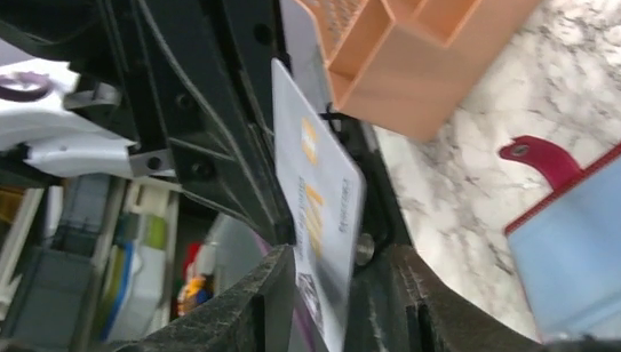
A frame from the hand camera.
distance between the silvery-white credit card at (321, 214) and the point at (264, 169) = 43 mm.
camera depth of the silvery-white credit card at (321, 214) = 133 mm.
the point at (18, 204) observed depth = 2462 mm.
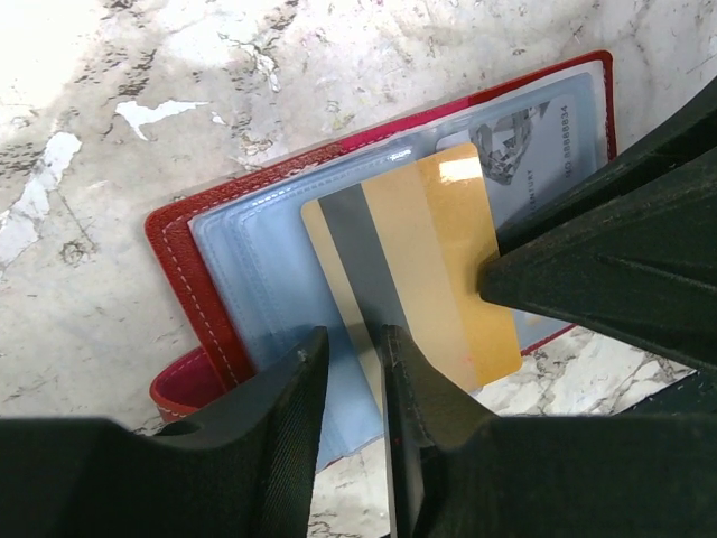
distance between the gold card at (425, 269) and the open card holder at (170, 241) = 73 mm.
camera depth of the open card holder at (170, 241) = 128 mm.
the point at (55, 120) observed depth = 116 mm.
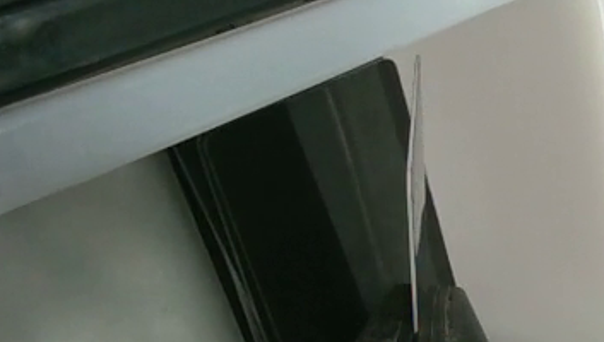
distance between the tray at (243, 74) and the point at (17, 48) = 28 mm.
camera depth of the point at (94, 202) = 175 mm.
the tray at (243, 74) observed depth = 106 mm.
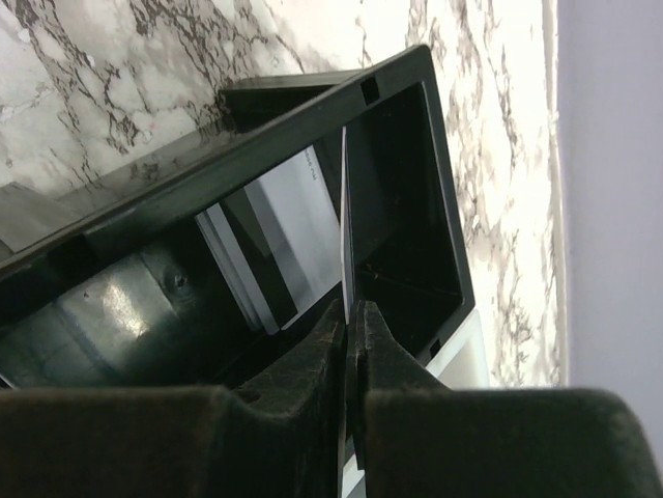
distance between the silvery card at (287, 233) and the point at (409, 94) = 87 mm.
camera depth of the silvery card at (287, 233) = 210 mm.
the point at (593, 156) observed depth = 438 mm.
